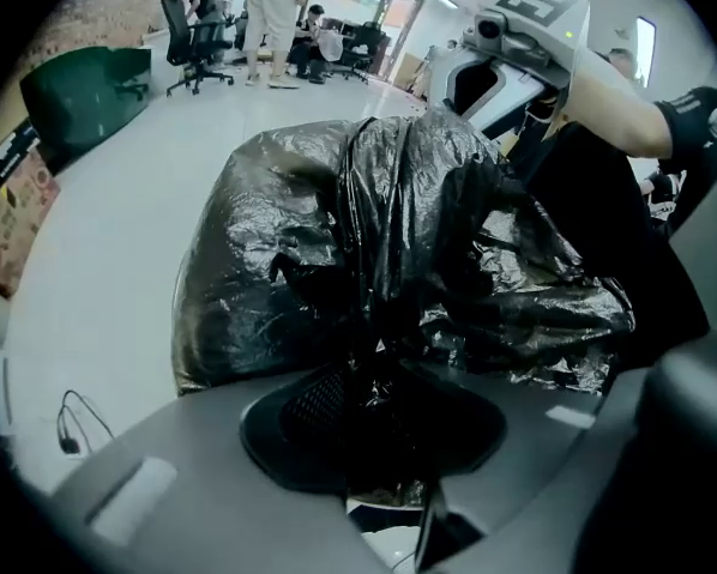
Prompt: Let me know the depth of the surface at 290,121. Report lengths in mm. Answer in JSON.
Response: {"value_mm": 745}

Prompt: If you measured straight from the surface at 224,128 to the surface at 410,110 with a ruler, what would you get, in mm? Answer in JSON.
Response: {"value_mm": 2266}

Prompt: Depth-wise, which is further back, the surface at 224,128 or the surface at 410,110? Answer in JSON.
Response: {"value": "surface at 410,110"}

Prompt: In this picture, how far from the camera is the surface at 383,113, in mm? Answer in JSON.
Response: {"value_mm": 1245}

